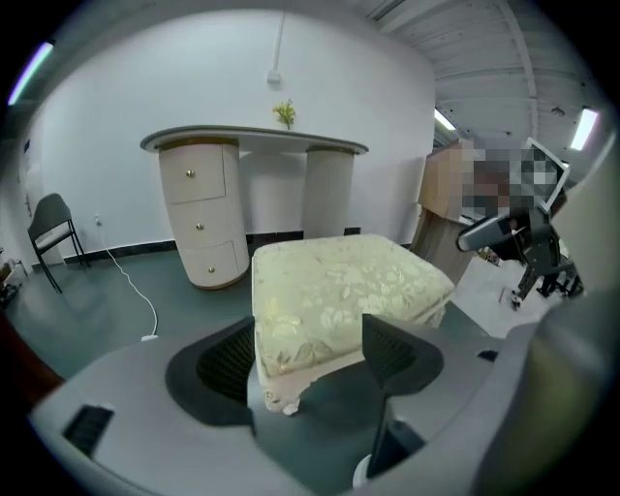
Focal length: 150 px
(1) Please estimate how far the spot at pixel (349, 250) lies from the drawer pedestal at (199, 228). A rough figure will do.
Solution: 61 cm.
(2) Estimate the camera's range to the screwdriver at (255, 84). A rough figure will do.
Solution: I can't tell, because I don't see any screwdriver.
